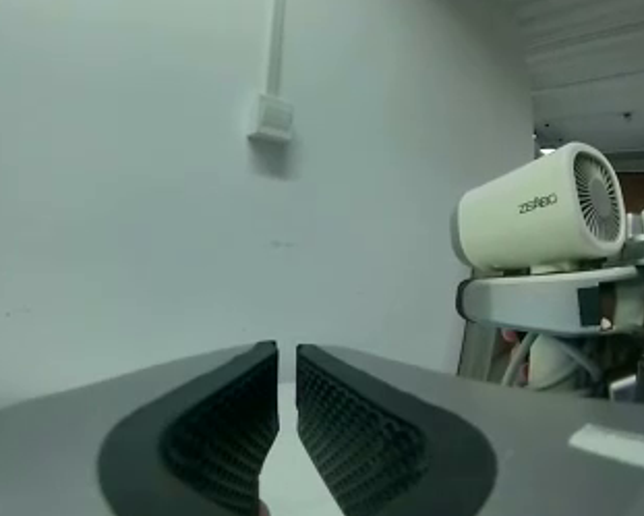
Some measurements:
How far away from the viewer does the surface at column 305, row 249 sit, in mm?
761

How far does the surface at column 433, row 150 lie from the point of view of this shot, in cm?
107

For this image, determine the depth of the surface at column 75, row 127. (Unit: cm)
41

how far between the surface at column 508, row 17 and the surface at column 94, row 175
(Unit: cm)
253

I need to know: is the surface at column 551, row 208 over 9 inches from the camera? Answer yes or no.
no

